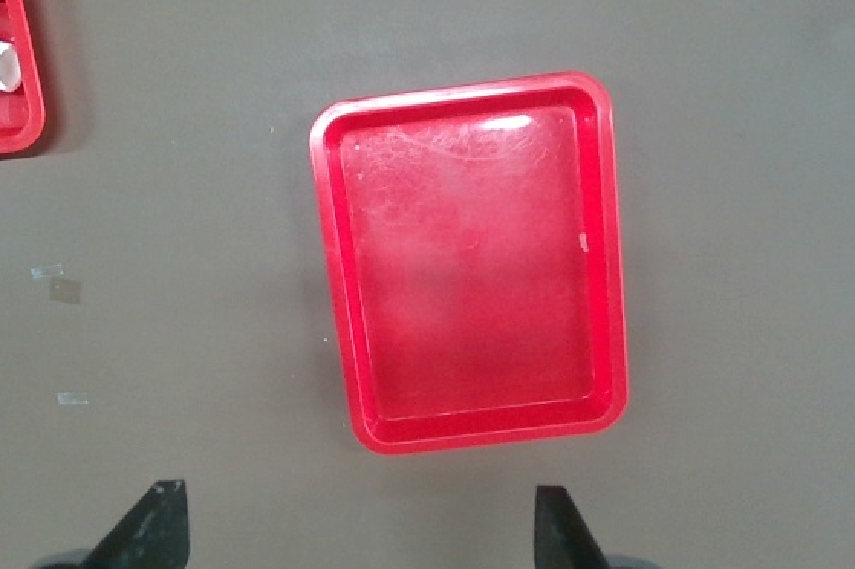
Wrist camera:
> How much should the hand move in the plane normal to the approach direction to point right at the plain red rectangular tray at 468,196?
right: 0.073m and up: 0.094m
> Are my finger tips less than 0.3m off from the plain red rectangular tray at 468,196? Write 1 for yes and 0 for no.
0
